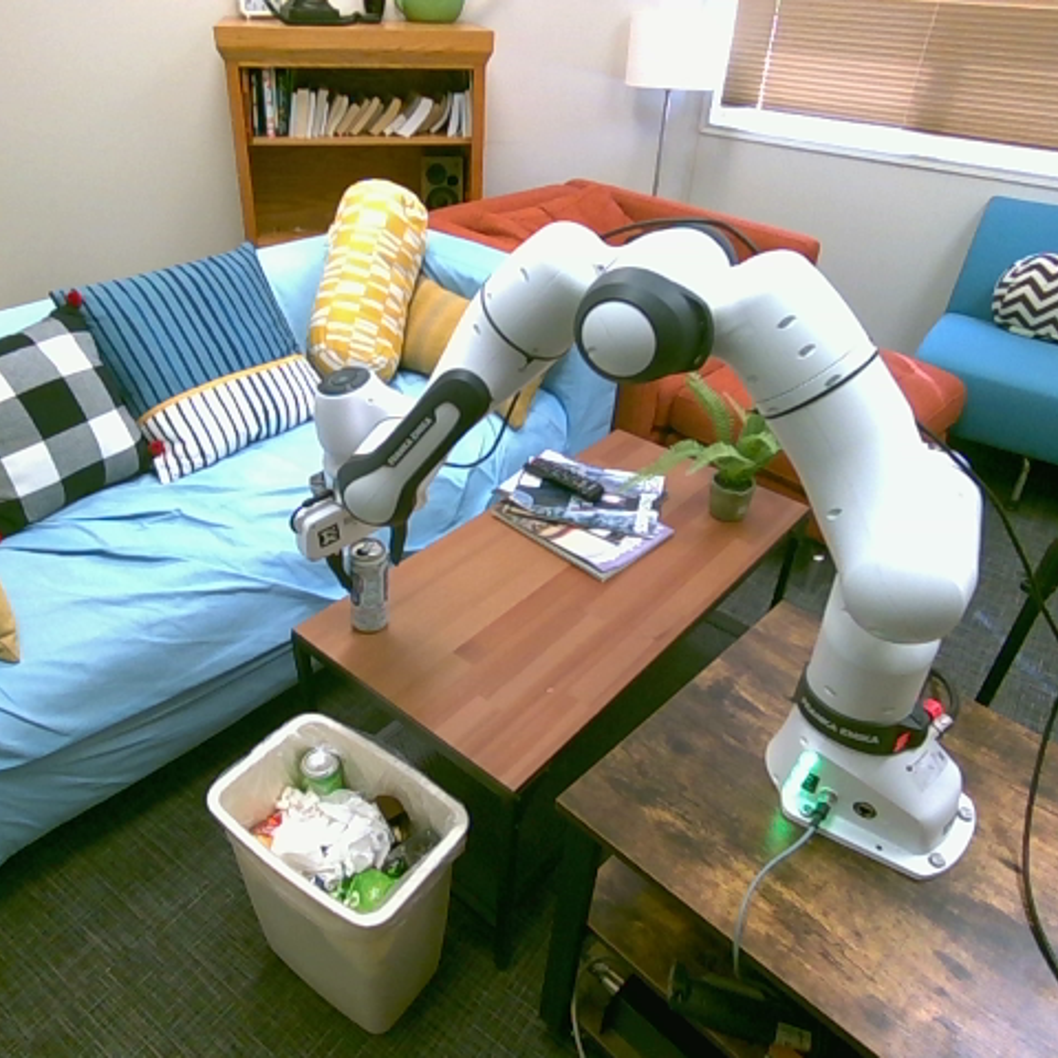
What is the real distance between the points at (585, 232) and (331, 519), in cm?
52.4
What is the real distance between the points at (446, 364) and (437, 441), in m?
0.084
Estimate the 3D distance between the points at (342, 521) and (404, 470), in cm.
23.9
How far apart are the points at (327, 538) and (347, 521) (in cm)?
3.6
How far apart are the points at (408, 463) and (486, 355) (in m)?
0.155
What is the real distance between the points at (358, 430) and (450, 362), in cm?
21.0
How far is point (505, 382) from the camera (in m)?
0.916
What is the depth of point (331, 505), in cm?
117.3
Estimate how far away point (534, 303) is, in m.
0.853
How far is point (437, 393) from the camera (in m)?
0.922
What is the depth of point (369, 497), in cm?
101.2
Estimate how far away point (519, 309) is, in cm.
86.5
